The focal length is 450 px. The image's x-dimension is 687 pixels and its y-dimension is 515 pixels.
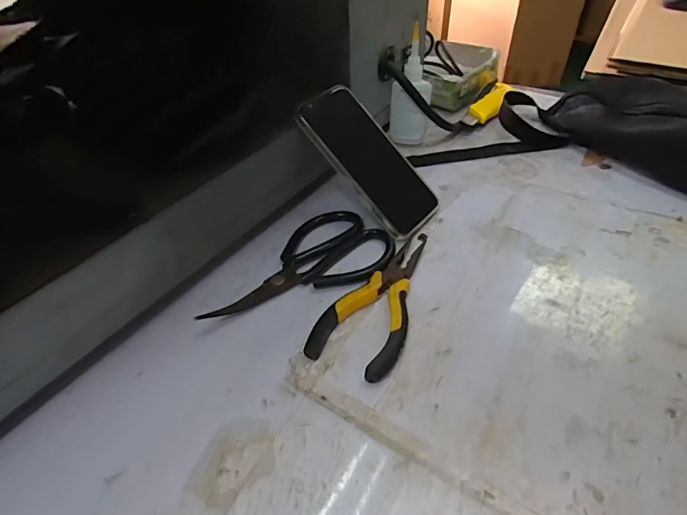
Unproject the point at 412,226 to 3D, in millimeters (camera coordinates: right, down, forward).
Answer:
(67, -31, 439)

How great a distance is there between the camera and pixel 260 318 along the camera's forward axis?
36.7 cm

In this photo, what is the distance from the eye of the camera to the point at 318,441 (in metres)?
0.293

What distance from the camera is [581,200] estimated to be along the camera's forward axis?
0.477 meters

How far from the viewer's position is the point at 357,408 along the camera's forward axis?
0.309m

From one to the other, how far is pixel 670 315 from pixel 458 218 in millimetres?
197

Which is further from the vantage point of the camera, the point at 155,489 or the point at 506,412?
the point at 506,412

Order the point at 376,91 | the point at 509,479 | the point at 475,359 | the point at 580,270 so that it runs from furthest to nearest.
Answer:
the point at 376,91, the point at 580,270, the point at 475,359, the point at 509,479

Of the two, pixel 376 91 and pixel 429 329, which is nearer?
pixel 429 329

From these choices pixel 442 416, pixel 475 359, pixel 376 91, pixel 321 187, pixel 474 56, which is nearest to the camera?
pixel 442 416

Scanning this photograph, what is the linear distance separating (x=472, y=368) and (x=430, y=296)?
75 millimetres

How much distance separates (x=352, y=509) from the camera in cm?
26.2

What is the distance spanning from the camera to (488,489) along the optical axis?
0.266 meters

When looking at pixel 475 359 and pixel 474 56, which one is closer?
pixel 475 359

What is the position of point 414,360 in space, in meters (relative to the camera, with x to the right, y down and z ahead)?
(0.053, 0.077, 0.337)

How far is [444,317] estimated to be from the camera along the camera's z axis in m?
0.366

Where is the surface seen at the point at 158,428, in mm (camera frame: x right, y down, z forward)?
(-125, 116, 303)

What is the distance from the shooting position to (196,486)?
0.904 ft

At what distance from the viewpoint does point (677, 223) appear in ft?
1.451

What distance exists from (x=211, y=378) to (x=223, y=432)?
0.043 meters

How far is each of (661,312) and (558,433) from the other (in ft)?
0.493

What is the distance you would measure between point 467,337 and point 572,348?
0.078 metres

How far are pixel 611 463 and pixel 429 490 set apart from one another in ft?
0.375
